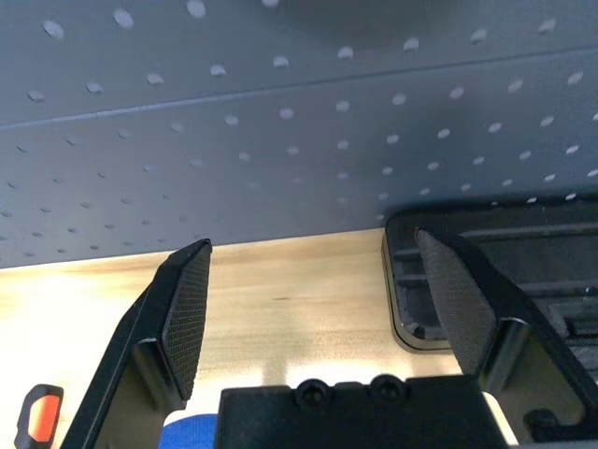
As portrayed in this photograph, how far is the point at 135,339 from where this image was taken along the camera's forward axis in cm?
7.8

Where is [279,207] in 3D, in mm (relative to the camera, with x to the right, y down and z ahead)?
(-11, -12, 268)

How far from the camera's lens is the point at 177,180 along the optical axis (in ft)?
0.77

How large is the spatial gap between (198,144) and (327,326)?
14.1 centimetres

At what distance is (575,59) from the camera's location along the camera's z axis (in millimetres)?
178

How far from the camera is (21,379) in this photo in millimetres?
245

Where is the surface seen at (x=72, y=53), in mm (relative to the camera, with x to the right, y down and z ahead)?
(-94, -72, 155)

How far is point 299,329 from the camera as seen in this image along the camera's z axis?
245mm

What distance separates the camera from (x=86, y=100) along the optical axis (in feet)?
0.57

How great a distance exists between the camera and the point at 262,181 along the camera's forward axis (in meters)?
0.24

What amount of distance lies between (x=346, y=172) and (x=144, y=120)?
0.407 ft

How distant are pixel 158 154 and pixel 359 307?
16.1 centimetres

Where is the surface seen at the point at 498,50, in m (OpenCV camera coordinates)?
(0.095, -0.081, 0.171)

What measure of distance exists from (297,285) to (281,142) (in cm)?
10.4

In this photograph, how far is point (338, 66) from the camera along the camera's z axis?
173 millimetres

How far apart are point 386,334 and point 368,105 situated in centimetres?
14.4

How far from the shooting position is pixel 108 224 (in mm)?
267

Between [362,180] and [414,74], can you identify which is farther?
[362,180]

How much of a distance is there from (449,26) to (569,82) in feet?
0.27

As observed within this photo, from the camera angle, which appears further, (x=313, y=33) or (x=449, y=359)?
(x=449, y=359)

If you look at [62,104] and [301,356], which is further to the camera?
[301,356]
